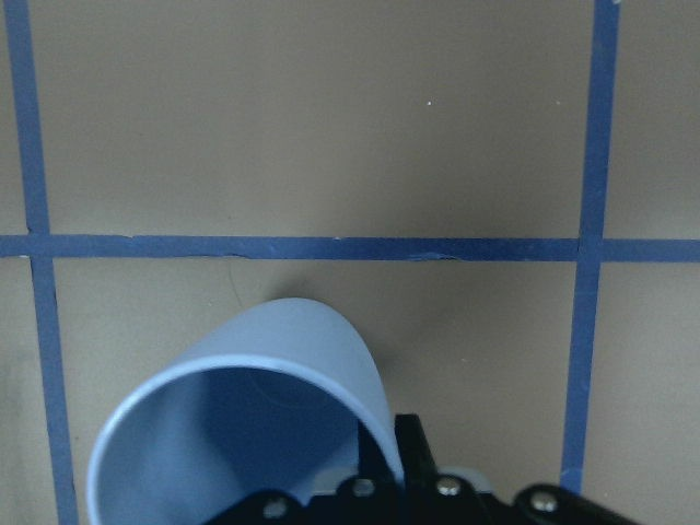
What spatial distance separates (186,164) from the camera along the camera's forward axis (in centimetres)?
21.1

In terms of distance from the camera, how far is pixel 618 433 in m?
0.23

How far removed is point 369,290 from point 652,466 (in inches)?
6.01

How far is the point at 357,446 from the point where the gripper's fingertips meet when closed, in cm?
3.1

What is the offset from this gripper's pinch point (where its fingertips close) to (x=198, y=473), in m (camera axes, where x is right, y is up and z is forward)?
(-0.063, -0.012, 0.009)

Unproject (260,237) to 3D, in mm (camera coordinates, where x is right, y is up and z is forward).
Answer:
(-39, 10, 215)

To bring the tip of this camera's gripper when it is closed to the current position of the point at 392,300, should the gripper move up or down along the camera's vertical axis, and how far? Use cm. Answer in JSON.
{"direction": "up", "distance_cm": 4.1}

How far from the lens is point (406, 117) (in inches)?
8.10

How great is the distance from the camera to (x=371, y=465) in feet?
0.41

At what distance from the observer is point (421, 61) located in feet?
0.66

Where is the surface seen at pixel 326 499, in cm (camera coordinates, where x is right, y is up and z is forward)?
(-0.6, -5.3, 11.3)

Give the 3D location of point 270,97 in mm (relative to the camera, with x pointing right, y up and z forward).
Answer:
(-33, 67, 206)

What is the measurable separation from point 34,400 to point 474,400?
0.20 m

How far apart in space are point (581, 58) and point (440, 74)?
56 millimetres

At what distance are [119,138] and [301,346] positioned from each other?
13.4 cm

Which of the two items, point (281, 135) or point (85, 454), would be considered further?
point (85, 454)

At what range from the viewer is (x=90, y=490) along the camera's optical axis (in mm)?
128

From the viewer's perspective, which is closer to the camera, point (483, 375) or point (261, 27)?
point (261, 27)

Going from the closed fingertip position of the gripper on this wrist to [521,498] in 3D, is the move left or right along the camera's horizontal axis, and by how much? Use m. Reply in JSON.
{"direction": "right", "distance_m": 0.024}

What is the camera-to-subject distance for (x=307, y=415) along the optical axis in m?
0.22

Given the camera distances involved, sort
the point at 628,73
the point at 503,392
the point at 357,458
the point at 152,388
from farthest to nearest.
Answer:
the point at 503,392 → the point at 628,73 → the point at 357,458 → the point at 152,388

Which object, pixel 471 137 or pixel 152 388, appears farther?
pixel 471 137

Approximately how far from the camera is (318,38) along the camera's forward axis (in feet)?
0.66

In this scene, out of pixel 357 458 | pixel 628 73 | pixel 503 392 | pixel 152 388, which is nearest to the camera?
pixel 152 388

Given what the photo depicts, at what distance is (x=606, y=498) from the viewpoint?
0.764 ft

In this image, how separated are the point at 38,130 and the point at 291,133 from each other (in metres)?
0.11

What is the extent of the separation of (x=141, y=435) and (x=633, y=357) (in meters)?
0.20
